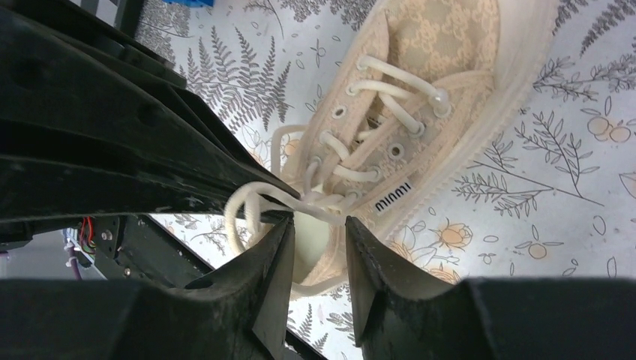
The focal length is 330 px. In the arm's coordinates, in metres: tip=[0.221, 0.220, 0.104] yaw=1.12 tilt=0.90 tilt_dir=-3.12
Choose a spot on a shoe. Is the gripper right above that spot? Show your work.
Shoe: pixel (445, 59)
Spot straight below the gripper: (350, 211)
Offset right in the picture ≈ 0.041 m
Offset up in the picture ≈ 0.082 m
Picture right, in the arm's axes = (cos(yaw), sin(yaw)) = (cos(1.12), sin(1.12)) = (0.436, 0.900)
Picture up, in the arm's axes = (-sin(yaw), cos(yaw)) = (-0.900, 0.436)
Move = offset right × picture right + offset up × picture up = 0.041 × (0.436, 0.900) + 0.082 × (-0.900, 0.436) = (-0.056, 0.073) m
Goal = tip + move = (0.221, 0.220) + (-0.056, 0.073) = (0.165, 0.293) m
Length of the move = √((-0.056)² + 0.073²) = 0.092 m
Lined up (within 0.02 m)? 0.092 ≥ 0.02, so no
